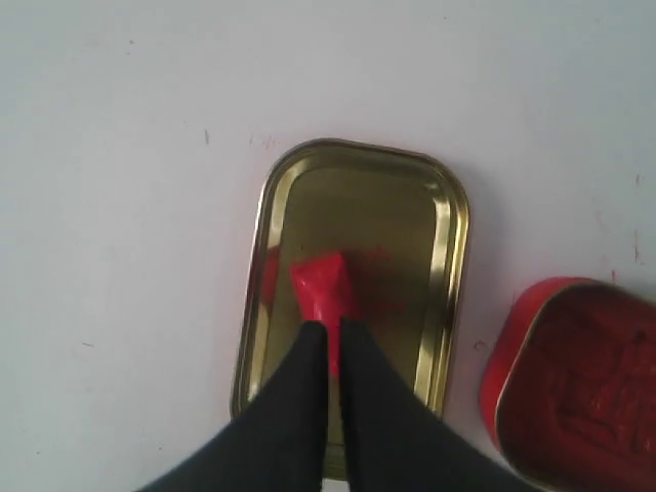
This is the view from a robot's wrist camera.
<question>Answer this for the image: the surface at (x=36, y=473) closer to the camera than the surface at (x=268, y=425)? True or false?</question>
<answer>false</answer>
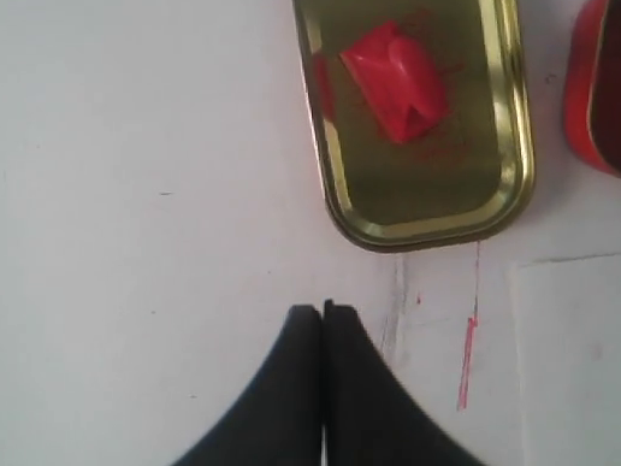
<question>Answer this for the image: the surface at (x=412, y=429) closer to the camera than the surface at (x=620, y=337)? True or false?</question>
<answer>true</answer>
